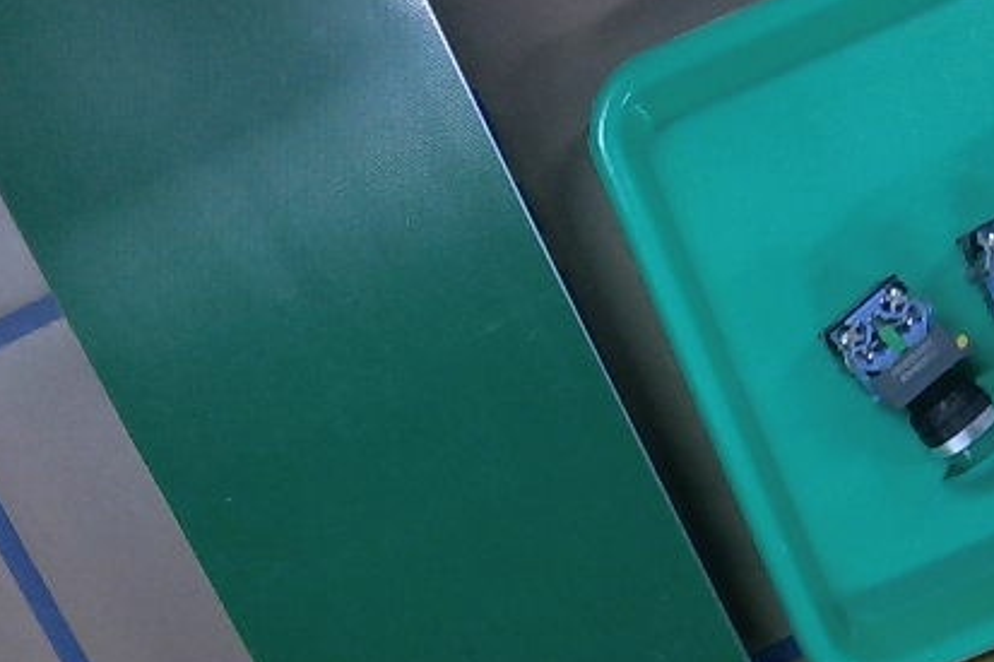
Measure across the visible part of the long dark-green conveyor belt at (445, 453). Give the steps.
Real size ≈ 14.6 cm
Endpoints: (211, 574), (603, 373)
Size in pixels = √((603 − 211)² + (574 − 373)²) = 441 px
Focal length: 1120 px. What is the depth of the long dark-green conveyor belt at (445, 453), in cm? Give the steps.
Distance = focal length × real size / size in pixels = 1120 × 14.6 / 441 = 37.1 cm
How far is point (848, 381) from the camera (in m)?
0.437
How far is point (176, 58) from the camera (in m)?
0.355
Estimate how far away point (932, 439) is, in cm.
41.1
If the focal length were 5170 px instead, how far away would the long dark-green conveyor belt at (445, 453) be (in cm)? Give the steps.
Distance = focal length × real size / size in pixels = 5170 × 14.6 / 441 = 171.2 cm
